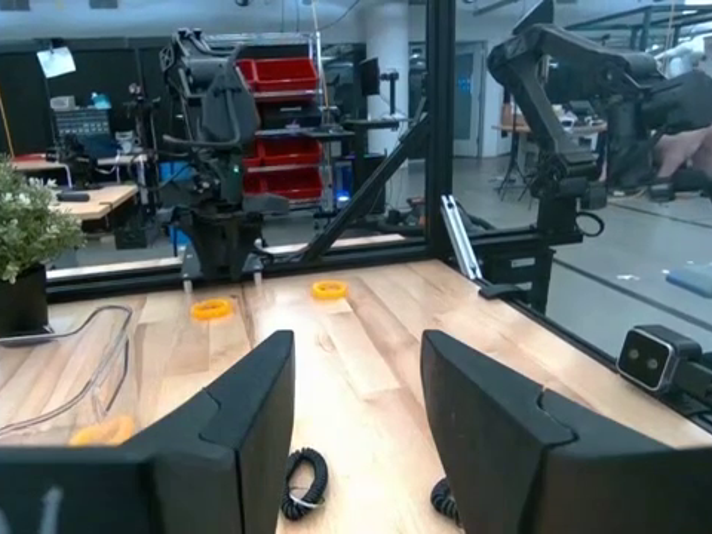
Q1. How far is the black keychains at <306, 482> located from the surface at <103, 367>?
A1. 29.4 centimeters.

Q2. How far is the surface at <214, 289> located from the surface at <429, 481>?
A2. 48.5 centimeters.

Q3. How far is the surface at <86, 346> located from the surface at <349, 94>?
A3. 404.2 centimeters.

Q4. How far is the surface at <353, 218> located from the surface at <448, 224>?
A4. 15.5 centimeters.

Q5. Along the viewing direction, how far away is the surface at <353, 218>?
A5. 80.3 centimeters.

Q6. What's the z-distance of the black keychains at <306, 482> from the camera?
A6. 33.9 centimeters.

